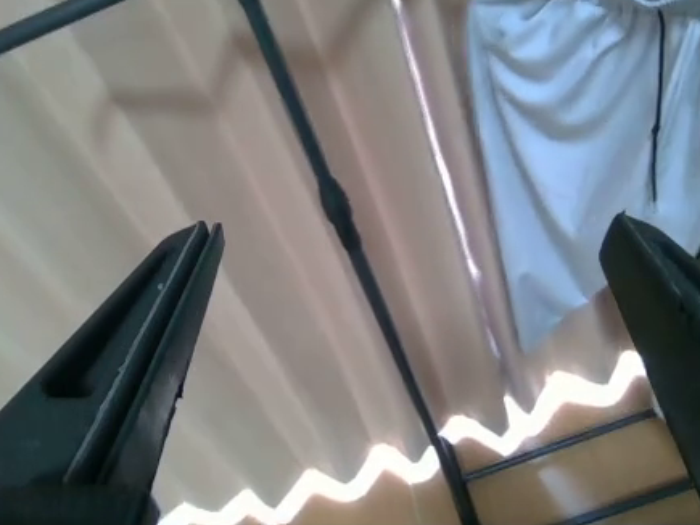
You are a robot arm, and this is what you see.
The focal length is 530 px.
Of the spot at pixel <523, 49> and the spot at pixel <527, 337>, the one in front from the camera's view is the spot at pixel <523, 49>.
Between the spot at pixel <343, 301> and the spot at pixel <198, 70>, the object deeper in the scene is the spot at pixel <343, 301>.
The camera is separated from the spot at pixel <483, 450> by 123.9 centimetres.
Of the pair the spot at pixel <314, 520> and the spot at pixel <514, 186>, the one farther out is the spot at pixel <314, 520>.
